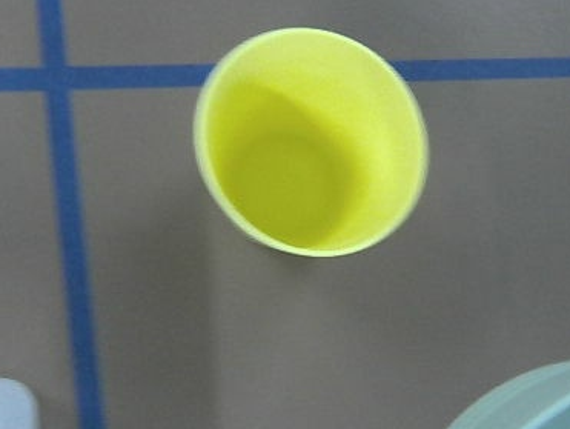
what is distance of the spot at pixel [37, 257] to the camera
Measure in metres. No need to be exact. 0.30 m.
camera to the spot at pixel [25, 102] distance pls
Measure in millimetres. 306 mm.
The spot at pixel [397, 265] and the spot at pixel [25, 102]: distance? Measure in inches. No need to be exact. 7 in.
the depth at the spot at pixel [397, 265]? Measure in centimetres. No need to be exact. 32 cm.
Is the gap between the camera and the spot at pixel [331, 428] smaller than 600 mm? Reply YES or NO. YES.
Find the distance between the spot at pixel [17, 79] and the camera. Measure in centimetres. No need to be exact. 31 cm.
